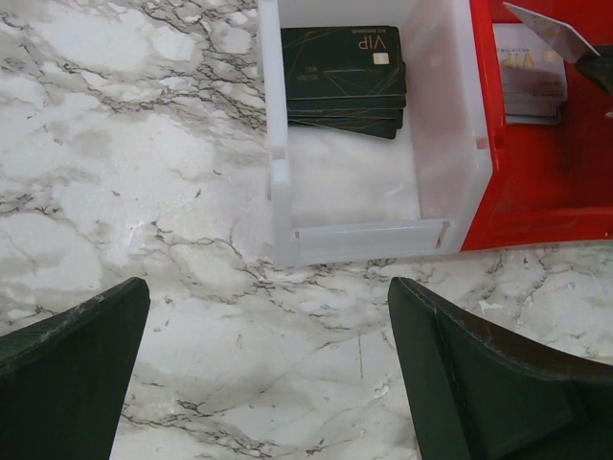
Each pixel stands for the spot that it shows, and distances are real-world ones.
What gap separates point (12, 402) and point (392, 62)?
0.973ft

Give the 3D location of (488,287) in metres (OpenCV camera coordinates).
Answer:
(0.131, 0.042, 0.302)

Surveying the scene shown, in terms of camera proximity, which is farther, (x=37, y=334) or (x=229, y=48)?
(x=229, y=48)

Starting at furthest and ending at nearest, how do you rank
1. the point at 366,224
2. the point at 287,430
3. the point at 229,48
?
the point at 229,48 → the point at 287,430 → the point at 366,224

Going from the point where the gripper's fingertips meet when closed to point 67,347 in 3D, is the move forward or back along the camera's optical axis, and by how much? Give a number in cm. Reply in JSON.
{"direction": "back", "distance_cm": 5.9}

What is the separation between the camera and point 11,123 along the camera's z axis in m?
0.28

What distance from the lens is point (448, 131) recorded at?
0.25m

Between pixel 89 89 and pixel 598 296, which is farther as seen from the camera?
pixel 598 296

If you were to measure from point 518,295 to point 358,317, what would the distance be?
12.0 centimetres

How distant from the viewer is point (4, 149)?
27.2 cm

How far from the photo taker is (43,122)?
10.92 inches

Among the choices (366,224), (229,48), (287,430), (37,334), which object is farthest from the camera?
(229,48)

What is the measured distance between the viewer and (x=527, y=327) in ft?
0.99

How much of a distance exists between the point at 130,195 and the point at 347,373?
19.1 cm

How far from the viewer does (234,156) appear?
0.955 feet

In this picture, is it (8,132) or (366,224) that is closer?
(366,224)

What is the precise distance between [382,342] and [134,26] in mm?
286

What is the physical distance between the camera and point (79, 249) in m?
0.27

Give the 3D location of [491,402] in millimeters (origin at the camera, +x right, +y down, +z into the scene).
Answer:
(35, 33, 80)

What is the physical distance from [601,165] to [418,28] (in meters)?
0.16

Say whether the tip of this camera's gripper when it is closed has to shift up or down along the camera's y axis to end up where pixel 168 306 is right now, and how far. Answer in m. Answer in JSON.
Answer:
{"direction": "down", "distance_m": 0.030}

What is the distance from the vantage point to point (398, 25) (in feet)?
0.99

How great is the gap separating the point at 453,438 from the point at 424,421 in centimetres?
1.9

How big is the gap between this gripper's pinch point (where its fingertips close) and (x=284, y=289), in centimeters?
13.7

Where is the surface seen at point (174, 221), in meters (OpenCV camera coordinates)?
(-0.090, -0.006, 0.280)

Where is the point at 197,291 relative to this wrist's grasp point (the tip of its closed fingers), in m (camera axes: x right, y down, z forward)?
(-0.060, 0.021, 0.128)

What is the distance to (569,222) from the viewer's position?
271 mm
